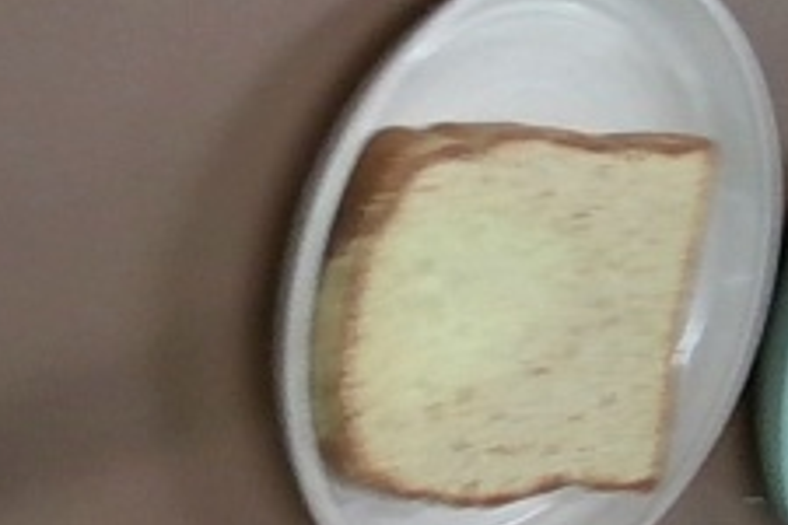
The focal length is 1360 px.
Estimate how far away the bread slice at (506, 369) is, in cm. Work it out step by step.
Actual size ≈ 10.8 cm
Edge pixels: (498, 502), (522, 128)
Size in the image = √((522 − 498)² + (502 − 128)²) = 375 px
Depth = focal length × actual size ÷ size in the image = 1360 × 10.8 ÷ 375 = 39.2 cm
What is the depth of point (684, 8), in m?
0.403
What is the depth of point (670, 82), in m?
0.419
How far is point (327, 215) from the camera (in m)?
0.344
